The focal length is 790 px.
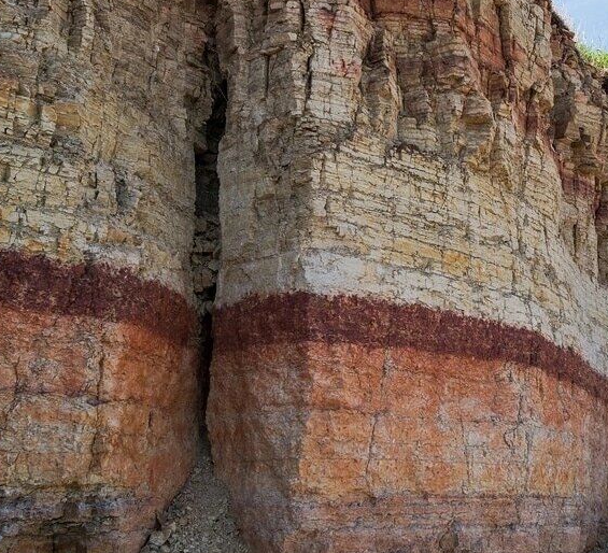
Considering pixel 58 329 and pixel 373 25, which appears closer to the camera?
pixel 58 329

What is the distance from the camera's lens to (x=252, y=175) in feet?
30.3

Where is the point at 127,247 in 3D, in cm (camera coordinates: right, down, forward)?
(-190, -31, 841)

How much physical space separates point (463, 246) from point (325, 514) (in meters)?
3.62

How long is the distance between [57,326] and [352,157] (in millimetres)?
3773

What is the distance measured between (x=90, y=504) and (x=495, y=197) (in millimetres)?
6277

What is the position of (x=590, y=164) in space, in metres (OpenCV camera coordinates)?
(5.07, -2.00, 14.01)

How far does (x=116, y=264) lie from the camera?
26.9ft

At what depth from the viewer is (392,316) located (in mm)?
8734

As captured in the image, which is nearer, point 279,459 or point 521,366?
point 279,459

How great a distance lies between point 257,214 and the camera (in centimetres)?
915

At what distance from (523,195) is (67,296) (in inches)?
259

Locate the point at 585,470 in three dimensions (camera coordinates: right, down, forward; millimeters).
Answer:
(3904, 2687, 11087)

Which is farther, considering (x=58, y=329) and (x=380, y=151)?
(x=380, y=151)

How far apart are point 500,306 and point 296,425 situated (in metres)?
3.21

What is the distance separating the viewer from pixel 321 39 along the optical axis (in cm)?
947

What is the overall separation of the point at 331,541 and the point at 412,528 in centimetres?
99

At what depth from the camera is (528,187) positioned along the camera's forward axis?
446 inches

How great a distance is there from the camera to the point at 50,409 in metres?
7.54

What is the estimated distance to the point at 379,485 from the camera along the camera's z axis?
27.6 feet

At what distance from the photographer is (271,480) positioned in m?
8.33
